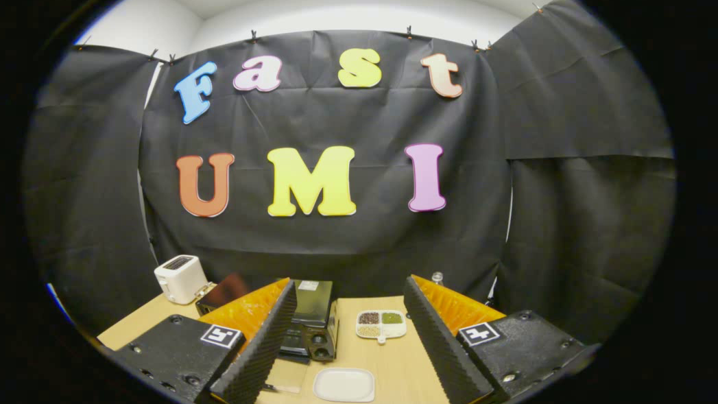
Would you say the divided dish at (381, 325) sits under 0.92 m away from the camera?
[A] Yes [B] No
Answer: A
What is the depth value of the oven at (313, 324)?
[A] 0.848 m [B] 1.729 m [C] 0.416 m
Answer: C
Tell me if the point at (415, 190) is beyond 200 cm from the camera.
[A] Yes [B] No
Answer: B
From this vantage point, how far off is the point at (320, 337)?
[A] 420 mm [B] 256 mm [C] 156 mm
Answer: A
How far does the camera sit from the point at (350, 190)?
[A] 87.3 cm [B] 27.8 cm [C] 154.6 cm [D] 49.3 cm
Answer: A
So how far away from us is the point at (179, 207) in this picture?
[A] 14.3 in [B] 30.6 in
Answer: B
